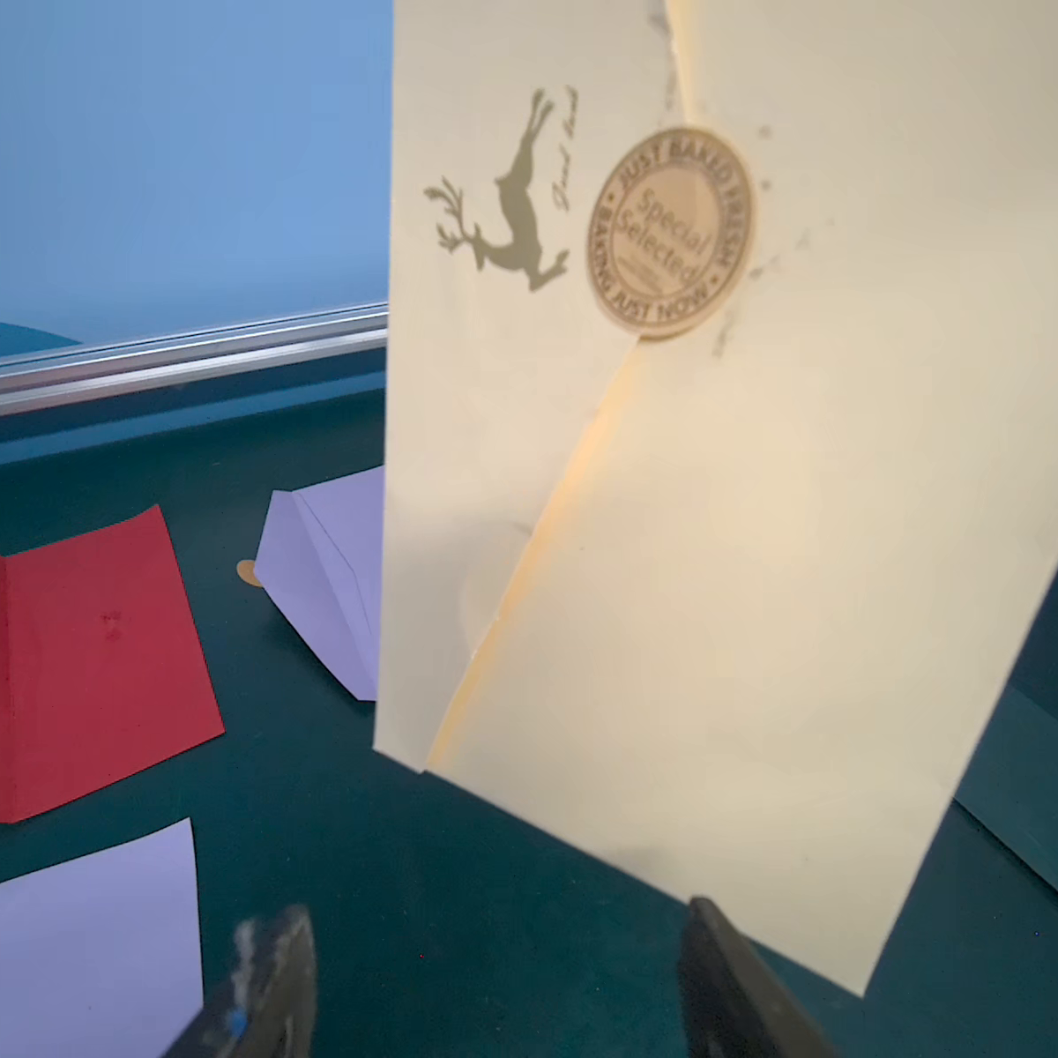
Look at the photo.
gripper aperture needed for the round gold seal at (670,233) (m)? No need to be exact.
0.03 metres
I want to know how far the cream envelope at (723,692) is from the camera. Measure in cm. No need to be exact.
11 centimetres
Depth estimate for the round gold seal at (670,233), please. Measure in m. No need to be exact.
0.09 metres
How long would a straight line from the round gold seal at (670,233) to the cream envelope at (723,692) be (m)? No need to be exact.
0.08 metres
